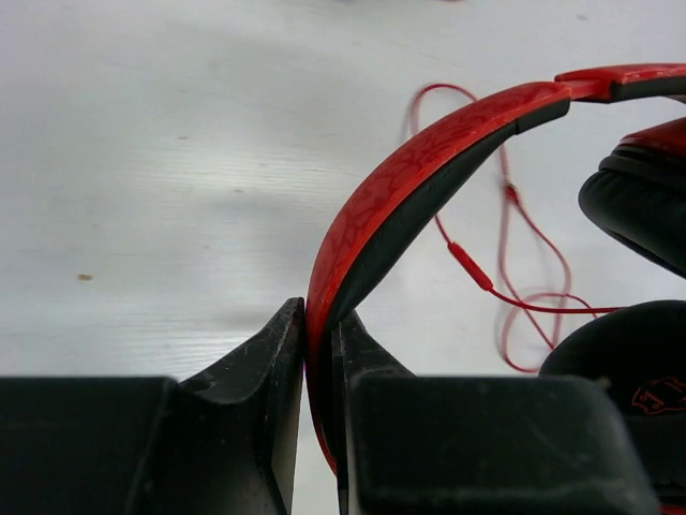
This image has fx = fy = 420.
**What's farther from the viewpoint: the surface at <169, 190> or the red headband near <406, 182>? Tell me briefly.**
The surface at <169, 190> lies farther out.

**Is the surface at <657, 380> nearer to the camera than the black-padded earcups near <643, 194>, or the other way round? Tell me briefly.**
The black-padded earcups near <643, 194>.

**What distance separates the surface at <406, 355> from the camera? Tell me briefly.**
Close to 35.6 cm.

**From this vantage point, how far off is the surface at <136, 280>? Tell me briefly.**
Its depth is about 25.4 cm.

